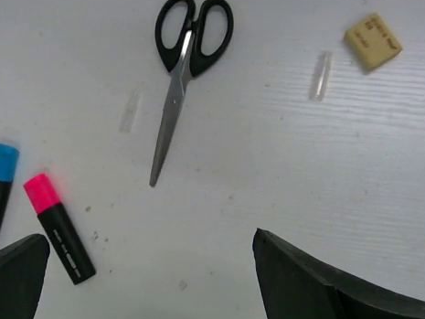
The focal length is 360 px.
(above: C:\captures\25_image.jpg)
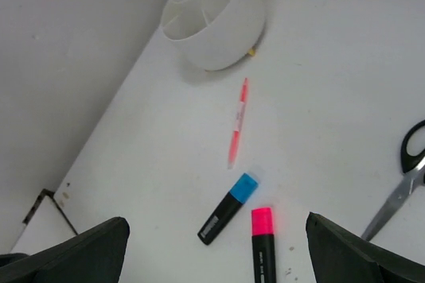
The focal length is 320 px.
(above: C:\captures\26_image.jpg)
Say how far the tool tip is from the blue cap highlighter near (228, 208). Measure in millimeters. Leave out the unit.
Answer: 250
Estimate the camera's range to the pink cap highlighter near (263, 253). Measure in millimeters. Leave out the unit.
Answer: 350
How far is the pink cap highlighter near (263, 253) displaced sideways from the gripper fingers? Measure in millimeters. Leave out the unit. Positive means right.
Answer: 46
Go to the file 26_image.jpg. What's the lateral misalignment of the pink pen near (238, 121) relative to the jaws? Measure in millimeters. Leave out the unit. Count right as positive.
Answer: 22
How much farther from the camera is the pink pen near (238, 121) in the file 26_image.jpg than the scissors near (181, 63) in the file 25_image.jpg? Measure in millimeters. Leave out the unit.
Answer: 163
